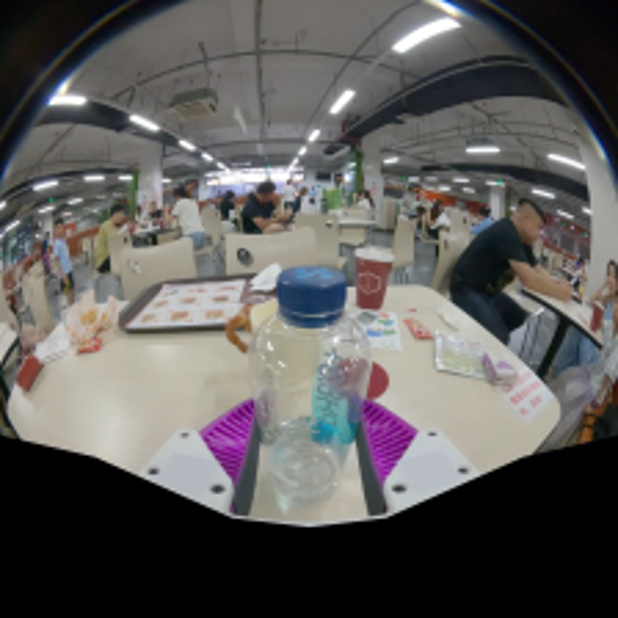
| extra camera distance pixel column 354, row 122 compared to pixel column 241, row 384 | 466.8 centimeters. |
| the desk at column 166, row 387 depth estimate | 29.6 centimeters. |
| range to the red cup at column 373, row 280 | 50.1 centimeters. |
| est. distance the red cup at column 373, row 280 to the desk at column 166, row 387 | 44.0 centimeters. |
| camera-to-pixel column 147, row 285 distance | 78.0 centimeters. |
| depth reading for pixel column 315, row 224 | 176.3 centimeters. |
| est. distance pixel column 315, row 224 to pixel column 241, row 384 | 162.9 centimeters. |
